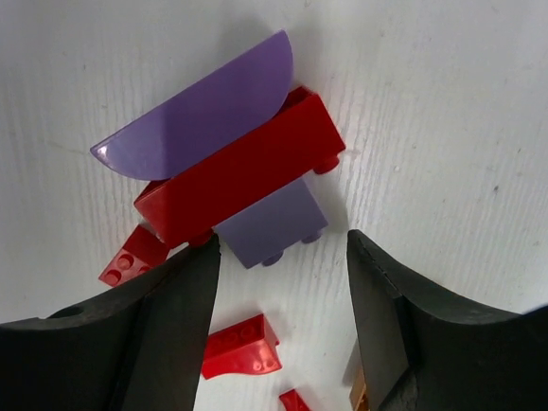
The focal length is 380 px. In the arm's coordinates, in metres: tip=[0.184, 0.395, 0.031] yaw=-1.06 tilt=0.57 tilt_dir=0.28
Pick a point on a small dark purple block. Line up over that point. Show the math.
Small dark purple block: at (289, 217)
Going straight down, the gripper lands at: (281, 235)
Gap right in the picture ≈ 0.000 m
Gap up in the picture ≈ 0.020 m
Picture right, in the arm's axes = (cos(yaw), sin(yaw)) = (cos(-1.06), sin(-1.06)) = (0.489, -0.872)
Picture up, in the arm's axes = (-sin(yaw), cos(yaw)) = (0.872, 0.489)
Move = gap right · picture right + gap up · picture up = 0.000 · (0.489, -0.872) + 0.020 · (0.872, 0.489) = (0.017, 0.010) m
New position = tip + move = (0.184, 0.395) + (0.017, 0.010) = (0.201, 0.405) m
Distance to move = √(0.017² + 0.010²) = 0.01972 m
Lined up already (within 0.02 m)? 0.01972 < 0.02, so yes
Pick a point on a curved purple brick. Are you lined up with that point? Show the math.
Curved purple brick: at (236, 98)
Going straight down, the gripper lands at: (281, 235)
Gap right in the picture ≈ -0.014 m
Gap up in the picture ≈ 0.056 m
Picture right, in the arm's axes = (cos(yaw), sin(yaw)) = (cos(-1.06), sin(-1.06)) = (0.489, -0.872)
Picture up, in the arm's axes = (-sin(yaw), cos(yaw)) = (0.872, 0.489)
Move = gap right · picture right + gap up · picture up = -0.014 · (0.489, -0.872) + 0.056 · (0.872, 0.489) = (0.042, 0.040) m
New position = tip + move = (0.184, 0.395) + (0.042, 0.040) = (0.226, 0.435) m
Distance to move = √(0.042² + 0.040²) = 0.058 m
Lined up (within 0.02 m)? 0.058 ≥ 0.02, so no
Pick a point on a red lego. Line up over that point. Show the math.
Red lego: at (240, 349)
Going straight down, the gripper lands at: (281, 235)
Gap right in the picture ≈ -0.020 m
Gap up in the picture ≈ -0.046 m
Picture right, in the arm's axes = (cos(yaw), sin(yaw)) = (cos(-1.06), sin(-1.06)) = (0.489, -0.872)
Picture up, in the arm's axes = (-sin(yaw), cos(yaw)) = (0.872, 0.489)
Move = gap right · picture right + gap up · picture up = -0.020 · (0.489, -0.872) + (-0.046) · (0.872, 0.489) = (-0.050, -0.005) m
New position = tip + move = (0.184, 0.395) + (-0.050, -0.005) = (0.134, 0.390) m
Distance to move = √((-0.050)² + (-0.005)²) = 0.050 m
Lined up already (within 0.02 m)? 0.050 ≥ 0.02, so no
